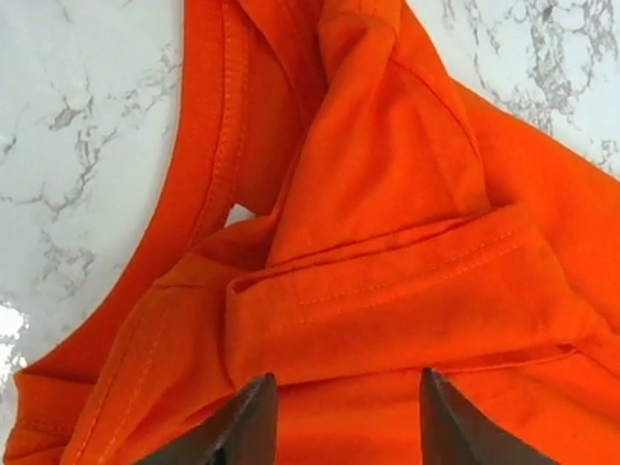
Should the TCP slide left or right to align with the orange cloth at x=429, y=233?
Answer: Right
Would a 60 millimetres advance of the TCP along its approach vector fall short of the orange cloth?
Answer: Yes
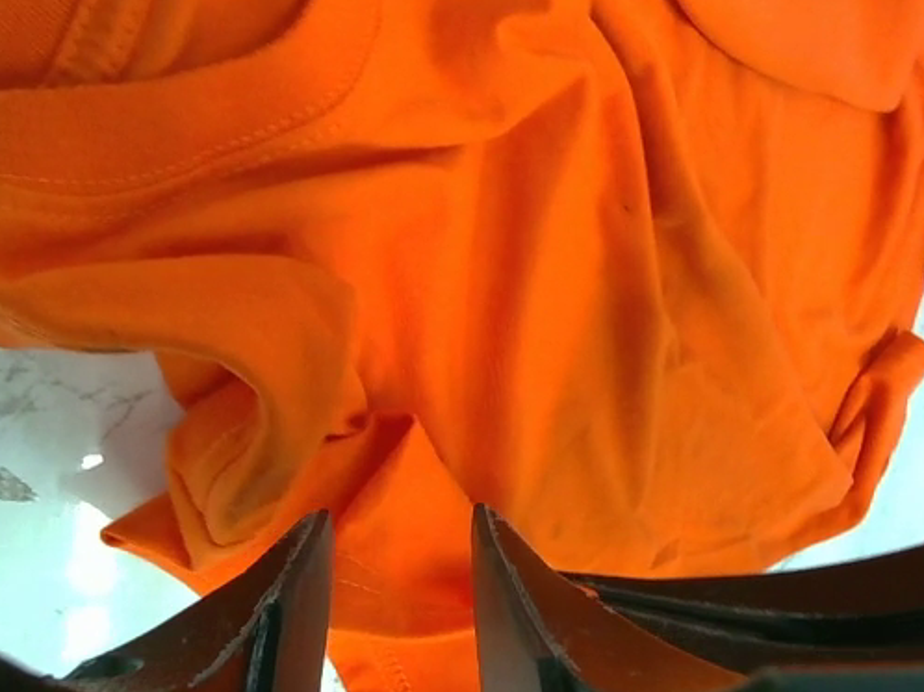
Should the TCP slide left or right to align with the orange cloth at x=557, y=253?
Answer: Right
Would a 60 millimetres advance of the TCP along its approach vector fall short of the orange cloth?
Answer: Yes
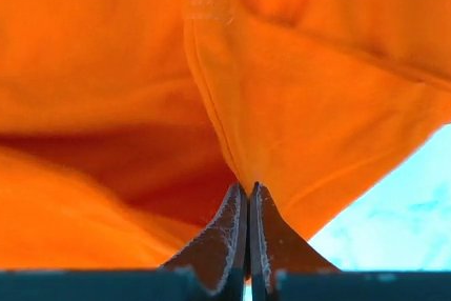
Should the TCP slide left or right to align with the orange cloth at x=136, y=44?
Answer: Left
Would a 200 millimetres advance of the TCP along its approach vector fall short of the orange cloth?
Answer: No
